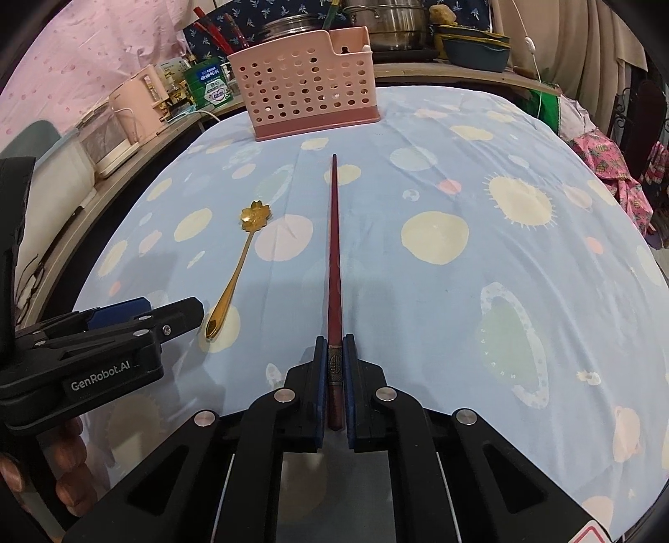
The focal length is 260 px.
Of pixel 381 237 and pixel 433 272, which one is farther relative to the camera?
pixel 381 237

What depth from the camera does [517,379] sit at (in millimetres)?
98

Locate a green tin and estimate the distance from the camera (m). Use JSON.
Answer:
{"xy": [210, 86], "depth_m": 0.572}

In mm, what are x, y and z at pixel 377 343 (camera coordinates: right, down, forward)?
(20, 32, 126)

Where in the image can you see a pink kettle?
(136, 105)

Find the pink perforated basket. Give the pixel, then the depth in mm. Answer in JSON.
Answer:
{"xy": [307, 98], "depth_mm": 282}

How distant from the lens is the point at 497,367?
4.10 inches

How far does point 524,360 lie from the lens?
0.333ft

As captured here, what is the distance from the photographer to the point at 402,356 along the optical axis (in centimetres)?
12.0

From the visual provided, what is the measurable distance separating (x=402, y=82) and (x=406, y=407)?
2.451 feet

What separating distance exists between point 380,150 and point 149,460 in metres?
0.28

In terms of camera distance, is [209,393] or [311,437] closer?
[311,437]

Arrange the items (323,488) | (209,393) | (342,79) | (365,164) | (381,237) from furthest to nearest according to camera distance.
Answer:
(342,79) → (365,164) → (381,237) → (209,393) → (323,488)

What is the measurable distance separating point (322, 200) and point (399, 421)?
0.18 m

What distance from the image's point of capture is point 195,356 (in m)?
0.14

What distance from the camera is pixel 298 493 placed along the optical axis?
0.09 m

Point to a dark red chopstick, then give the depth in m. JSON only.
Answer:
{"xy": [333, 250], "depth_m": 0.162}

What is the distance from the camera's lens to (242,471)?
0.04m

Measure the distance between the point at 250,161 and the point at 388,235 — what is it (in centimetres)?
21.7

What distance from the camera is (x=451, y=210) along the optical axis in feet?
0.56

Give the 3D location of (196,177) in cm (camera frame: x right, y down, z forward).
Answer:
(-19.1, -14.2, 29.8)

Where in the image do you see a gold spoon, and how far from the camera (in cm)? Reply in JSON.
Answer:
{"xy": [234, 275], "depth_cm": 17.3}
